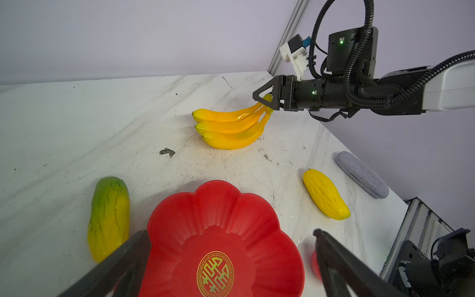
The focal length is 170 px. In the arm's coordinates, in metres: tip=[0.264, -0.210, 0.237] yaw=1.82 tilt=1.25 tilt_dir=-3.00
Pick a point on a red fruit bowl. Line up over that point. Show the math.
Red fruit bowl: pixel (223, 251)
Where the gripper would land: (189, 289)
Error right in the picture ~ 0.048 m
Error up in the picture ~ 0.049 m
Picture right, in the arm's axes = (cos(yaw), sin(yaw)) = (cos(1.82), sin(1.82)) = (-0.247, 0.969)
Picture up, in the arm's axes = (-sin(yaw), cos(yaw)) = (-0.969, -0.247)
Move = error right * picture right + error up * picture up = 0.048 * (-0.247, 0.969) + 0.049 * (-0.969, -0.247) = (-0.059, 0.034) m
New position = tip + move = (0.264, -0.210) + (-0.059, 0.034) = (0.205, -0.176) m
Distance to move = sqrt((-0.059)**2 + 0.034**2) = 0.068 m
Already lined up (within 0.02 m)? 0.068 >= 0.02, so no
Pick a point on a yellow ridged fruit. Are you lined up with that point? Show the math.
Yellow ridged fruit: pixel (329, 201)
Where the gripper would land: (189, 289)
Error right in the picture ~ 0.278 m
Error up in the picture ~ 0.145 m
Picture right, in the arm's axes = (cos(yaw), sin(yaw)) = (cos(1.82), sin(1.82)) = (-0.247, 0.969)
Picture up, in the arm's axes = (-sin(yaw), cos(yaw)) = (-0.969, -0.247)
Move = error right * picture right + error up * picture up = 0.278 * (-0.247, 0.969) + 0.145 * (-0.969, -0.247) = (-0.209, 0.234) m
New position = tip + move = (0.264, -0.210) + (-0.209, 0.234) = (0.055, 0.024) m
Distance to move = sqrt((-0.209)**2 + 0.234**2) = 0.314 m
Lined up (within 0.02 m)? 0.314 >= 0.02, so no
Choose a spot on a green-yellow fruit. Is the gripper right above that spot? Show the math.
Green-yellow fruit: pixel (107, 229)
Where the gripper would land: (189, 289)
Error right in the picture ~ -0.121 m
Error up in the picture ~ 0.053 m
Picture right, in the arm's axes = (cos(yaw), sin(yaw)) = (cos(1.82), sin(1.82)) = (-0.247, 0.969)
Picture up, in the arm's axes = (-sin(yaw), cos(yaw)) = (-0.969, -0.247)
Move = error right * picture right + error up * picture up = -0.121 * (-0.247, 0.969) + 0.053 * (-0.969, -0.247) = (-0.021, -0.130) m
New position = tip + move = (0.264, -0.210) + (-0.021, -0.130) = (0.243, -0.340) m
Distance to move = sqrt((-0.021)**2 + (-0.130)**2) = 0.132 m
Lined up (within 0.02 m)? 0.132 >= 0.02, so no
